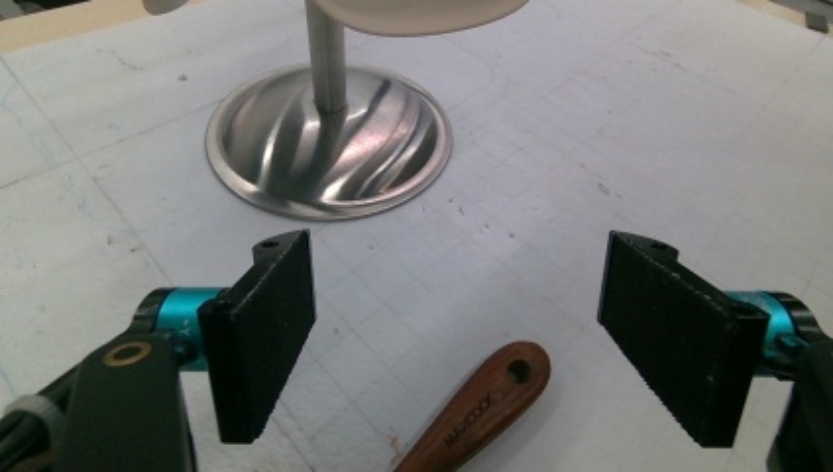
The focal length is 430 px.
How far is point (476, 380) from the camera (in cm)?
16.8
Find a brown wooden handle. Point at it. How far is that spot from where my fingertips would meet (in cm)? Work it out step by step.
Where the fingertips would meet: pixel (453, 263), depth ≈ 11.4 cm
Brown wooden handle: pixel (476, 408), depth ≈ 15.9 cm
Ahead = object depth − fingertip depth = 15.9 − 11.4 = 4.5 cm
Right of the fingertips ≈ 1.3 cm
Down from the fingertips ≈ 5.7 cm
Distance = √(ahead² + right² + down²) = √(4.5² + 1.3² + 5.7²) = 7.4 cm
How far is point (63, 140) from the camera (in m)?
0.24
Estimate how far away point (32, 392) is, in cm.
15.9
